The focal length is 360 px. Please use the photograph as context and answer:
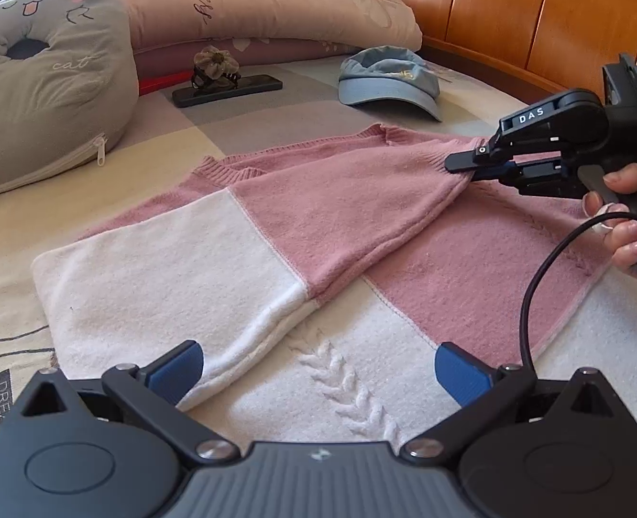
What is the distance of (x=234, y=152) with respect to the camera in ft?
1.073

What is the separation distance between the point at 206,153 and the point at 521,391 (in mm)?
327

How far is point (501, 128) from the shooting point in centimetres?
23.8

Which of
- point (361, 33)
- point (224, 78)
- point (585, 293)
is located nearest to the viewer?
point (585, 293)

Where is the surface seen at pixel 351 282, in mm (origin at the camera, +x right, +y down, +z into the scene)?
(19, 14, 209)

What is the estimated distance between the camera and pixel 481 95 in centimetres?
63.3

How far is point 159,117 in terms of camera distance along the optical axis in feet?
1.329

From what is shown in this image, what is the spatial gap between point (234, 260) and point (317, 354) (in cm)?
7.8

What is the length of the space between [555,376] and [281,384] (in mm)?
154

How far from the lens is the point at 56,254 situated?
0.191m

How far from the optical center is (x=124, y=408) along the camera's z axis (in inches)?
2.94

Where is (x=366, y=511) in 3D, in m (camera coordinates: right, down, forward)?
(0.007, 0.039, 0.044)

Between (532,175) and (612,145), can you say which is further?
(532,175)

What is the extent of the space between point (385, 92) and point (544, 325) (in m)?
0.363

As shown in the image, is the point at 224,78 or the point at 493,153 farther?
the point at 224,78

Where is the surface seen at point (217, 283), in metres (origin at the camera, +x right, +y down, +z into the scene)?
(-0.057, 0.014, 0.196)

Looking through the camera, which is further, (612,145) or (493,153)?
(493,153)

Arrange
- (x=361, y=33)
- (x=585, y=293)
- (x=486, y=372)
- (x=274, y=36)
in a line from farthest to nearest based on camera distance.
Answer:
(x=361, y=33)
(x=274, y=36)
(x=585, y=293)
(x=486, y=372)

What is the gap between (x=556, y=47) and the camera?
575mm

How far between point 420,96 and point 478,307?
0.360m

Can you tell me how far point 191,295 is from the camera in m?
0.187

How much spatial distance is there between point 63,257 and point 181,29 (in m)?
0.482

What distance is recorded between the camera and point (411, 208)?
0.263 metres
